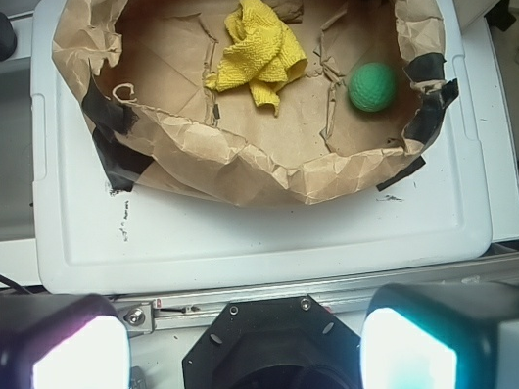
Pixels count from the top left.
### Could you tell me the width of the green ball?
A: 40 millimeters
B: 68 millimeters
A

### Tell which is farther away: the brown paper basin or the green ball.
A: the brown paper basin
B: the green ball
B

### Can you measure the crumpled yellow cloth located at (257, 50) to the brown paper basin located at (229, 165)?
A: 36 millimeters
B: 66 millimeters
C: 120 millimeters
C

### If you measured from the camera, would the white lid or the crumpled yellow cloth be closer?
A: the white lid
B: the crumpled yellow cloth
B

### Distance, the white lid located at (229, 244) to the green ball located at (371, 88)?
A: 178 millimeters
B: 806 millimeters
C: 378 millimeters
A

